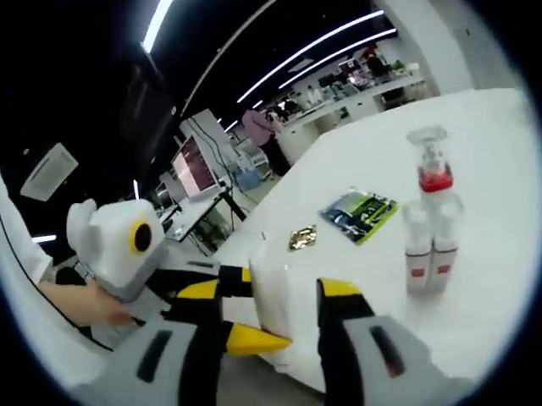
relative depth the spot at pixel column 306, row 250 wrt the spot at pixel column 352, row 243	56 millimeters
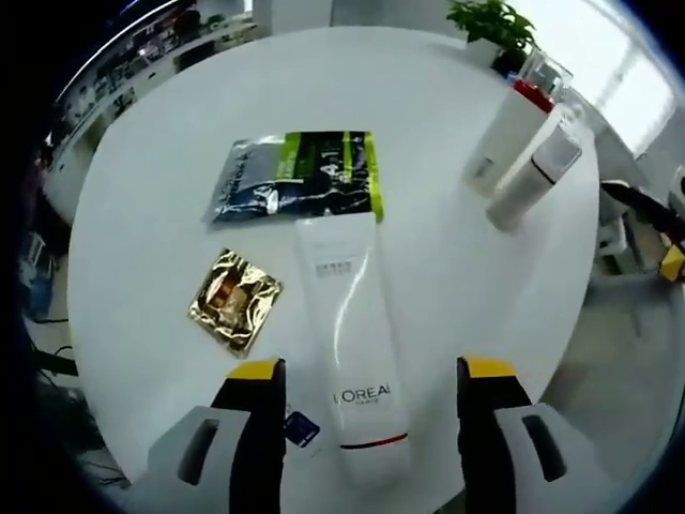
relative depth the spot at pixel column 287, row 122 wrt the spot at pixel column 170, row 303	89 millimeters
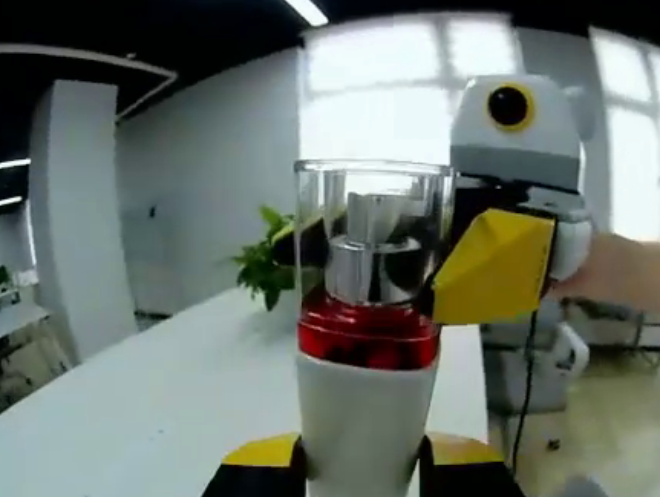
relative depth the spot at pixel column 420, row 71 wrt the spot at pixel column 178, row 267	-873 millimeters
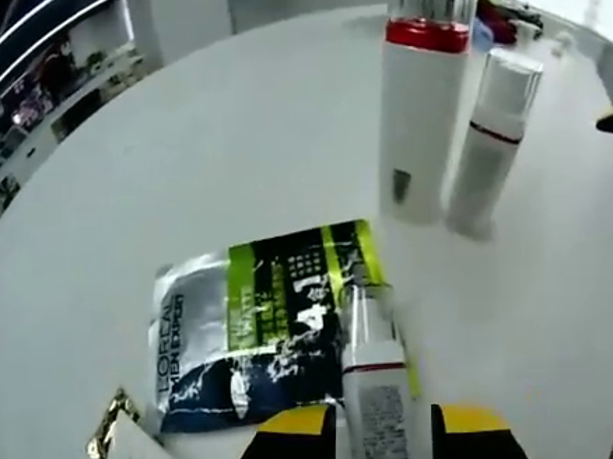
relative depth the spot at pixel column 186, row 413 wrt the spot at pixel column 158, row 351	-30 millimeters
